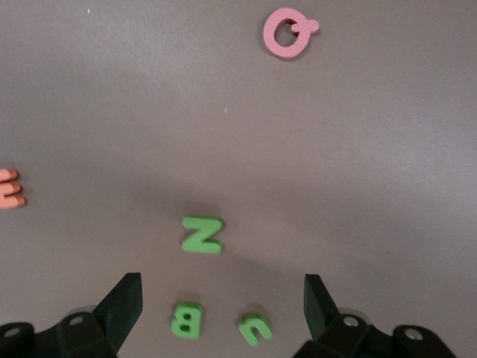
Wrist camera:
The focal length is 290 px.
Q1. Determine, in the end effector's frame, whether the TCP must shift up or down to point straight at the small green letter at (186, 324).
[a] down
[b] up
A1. [a] down

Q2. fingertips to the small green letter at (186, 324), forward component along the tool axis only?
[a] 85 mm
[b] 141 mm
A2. [a] 85 mm

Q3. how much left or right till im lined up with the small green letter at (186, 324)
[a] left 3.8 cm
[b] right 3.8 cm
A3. [a] left 3.8 cm

